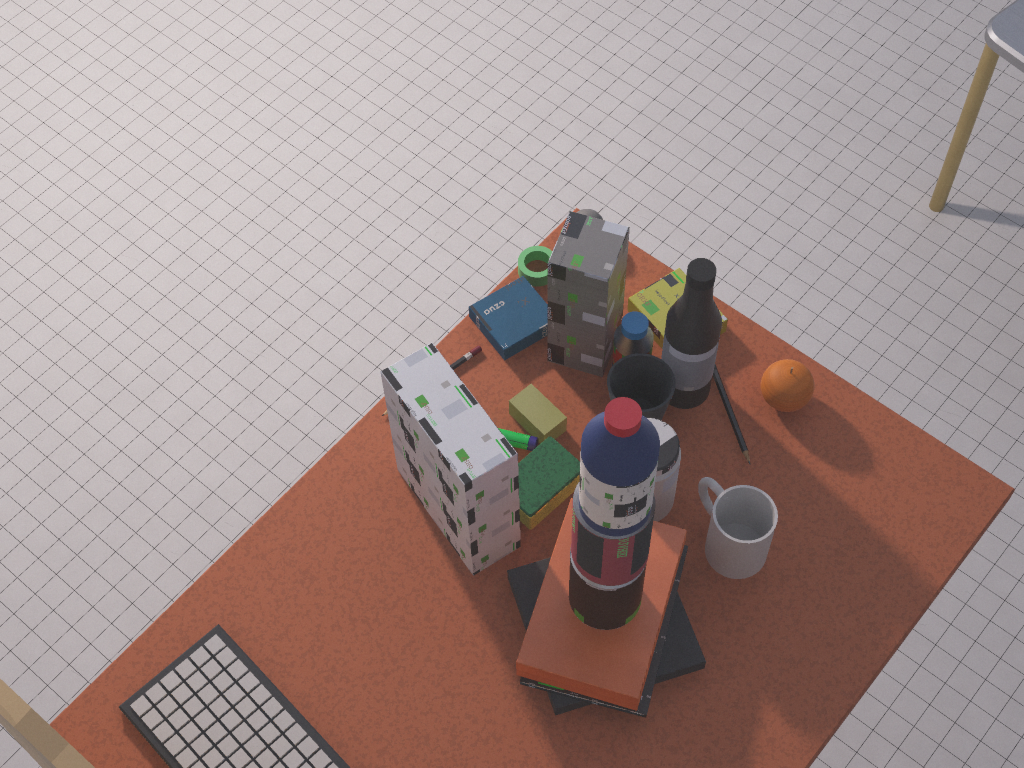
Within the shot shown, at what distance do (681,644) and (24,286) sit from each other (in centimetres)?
169.4

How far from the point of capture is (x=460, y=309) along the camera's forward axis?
2.734 meters

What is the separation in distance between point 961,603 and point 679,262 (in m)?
0.798

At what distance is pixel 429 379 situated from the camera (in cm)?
150.1

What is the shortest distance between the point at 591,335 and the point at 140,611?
43.67 inches

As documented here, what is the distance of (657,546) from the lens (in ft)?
5.116

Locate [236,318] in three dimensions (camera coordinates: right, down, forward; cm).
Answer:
(-50.1, -11.9, 273.3)

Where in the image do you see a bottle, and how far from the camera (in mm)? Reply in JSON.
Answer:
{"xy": [618, 469], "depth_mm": 1226}

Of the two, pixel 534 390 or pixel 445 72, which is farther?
pixel 445 72

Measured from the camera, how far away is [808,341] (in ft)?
8.805

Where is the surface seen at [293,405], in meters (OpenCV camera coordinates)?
(-0.383, 0.038, 2.634)

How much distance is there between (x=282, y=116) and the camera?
9.789ft

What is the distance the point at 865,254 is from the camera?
9.125 feet

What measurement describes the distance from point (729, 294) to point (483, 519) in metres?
1.324

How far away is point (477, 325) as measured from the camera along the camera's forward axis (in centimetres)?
178.1

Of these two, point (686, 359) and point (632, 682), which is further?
point (686, 359)

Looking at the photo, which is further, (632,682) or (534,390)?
(534,390)

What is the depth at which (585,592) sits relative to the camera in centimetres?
144.6

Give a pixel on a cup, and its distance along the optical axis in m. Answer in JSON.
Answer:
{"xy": [643, 383], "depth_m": 1.705}
